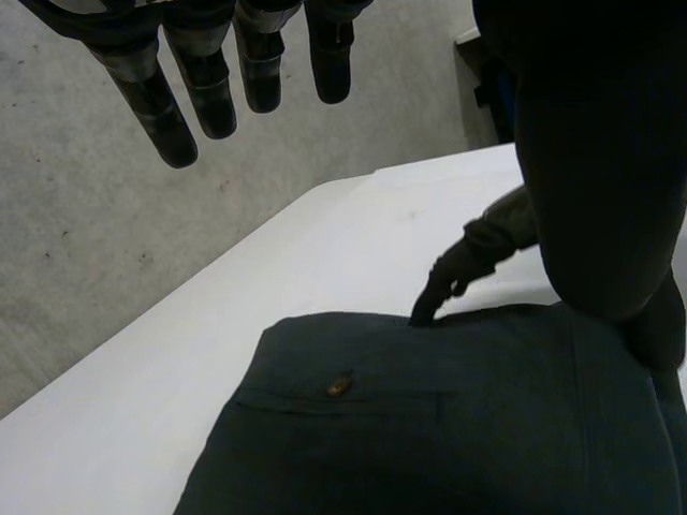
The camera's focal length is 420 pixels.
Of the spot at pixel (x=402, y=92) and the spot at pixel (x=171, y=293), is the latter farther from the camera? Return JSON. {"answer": false}
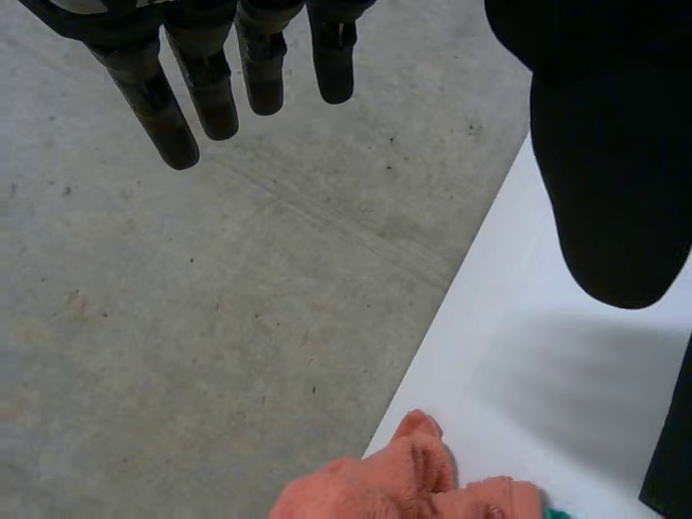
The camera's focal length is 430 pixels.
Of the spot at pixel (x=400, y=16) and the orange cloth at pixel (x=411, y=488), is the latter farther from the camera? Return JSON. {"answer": false}
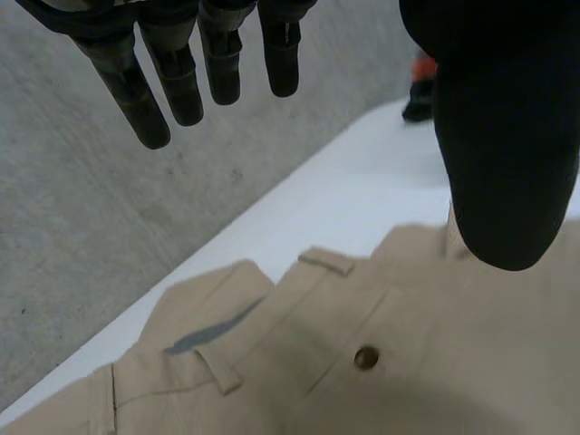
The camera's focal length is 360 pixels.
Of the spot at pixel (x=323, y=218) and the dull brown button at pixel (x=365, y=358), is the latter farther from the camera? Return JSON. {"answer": false}
